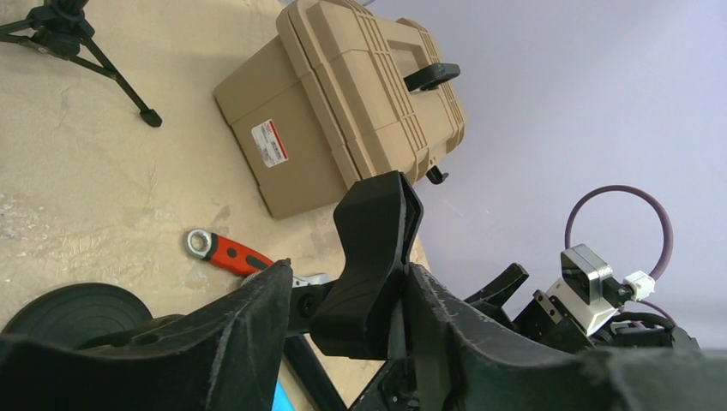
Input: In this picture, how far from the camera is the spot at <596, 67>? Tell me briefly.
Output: About 28.8 inches from the camera.
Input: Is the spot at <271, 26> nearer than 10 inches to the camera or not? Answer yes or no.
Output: no
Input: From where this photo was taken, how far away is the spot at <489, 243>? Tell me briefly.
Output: 35.3 inches or so.
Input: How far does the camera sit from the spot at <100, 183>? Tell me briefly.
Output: Roughly 13.8 inches from the viewpoint.
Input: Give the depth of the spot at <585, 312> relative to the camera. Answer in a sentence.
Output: The depth is 13.2 inches.
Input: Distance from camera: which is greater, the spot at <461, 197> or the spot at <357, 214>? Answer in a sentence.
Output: It's the spot at <461, 197>.
